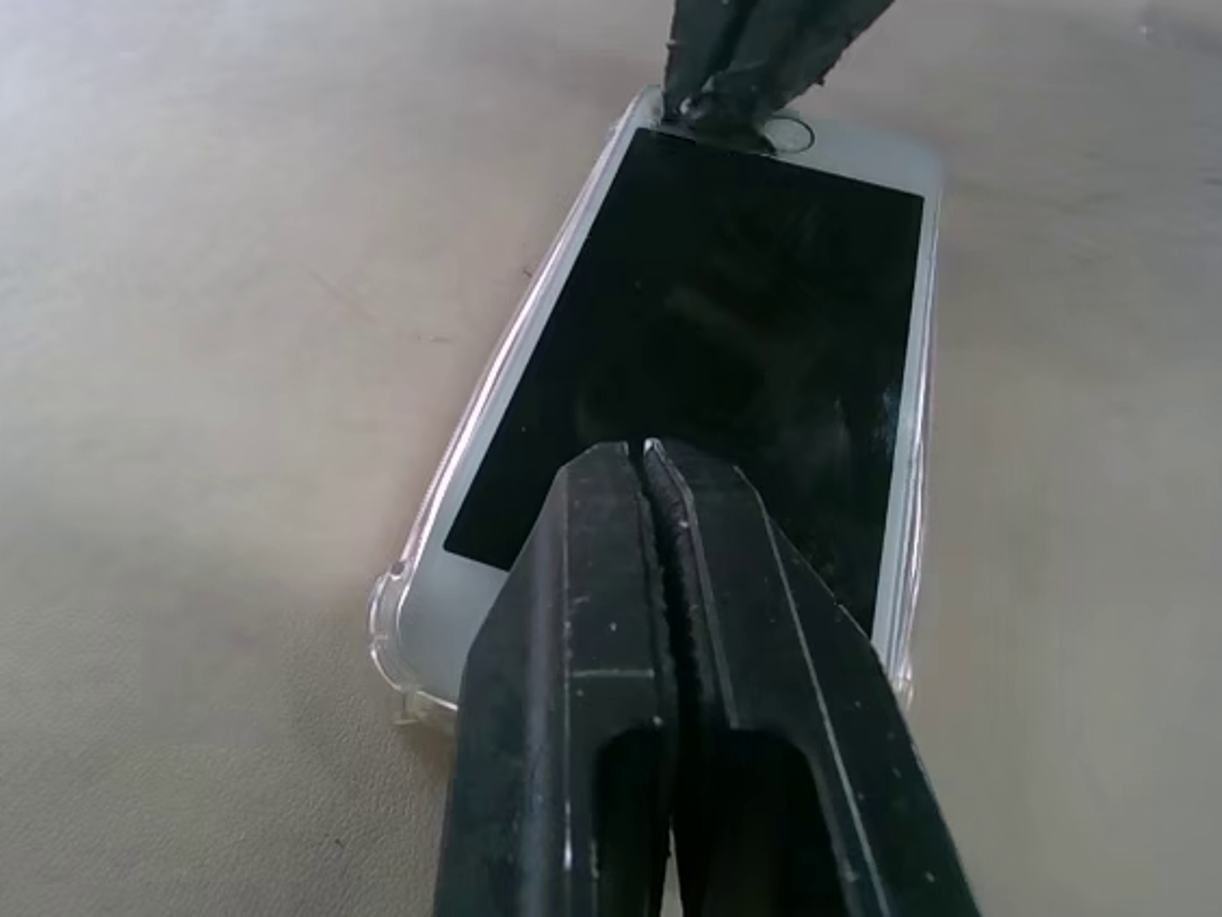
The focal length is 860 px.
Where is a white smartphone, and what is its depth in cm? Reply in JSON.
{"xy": [789, 356], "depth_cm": 12.9}
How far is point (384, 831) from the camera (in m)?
0.092
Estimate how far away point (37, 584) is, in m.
0.108
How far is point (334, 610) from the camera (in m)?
0.107
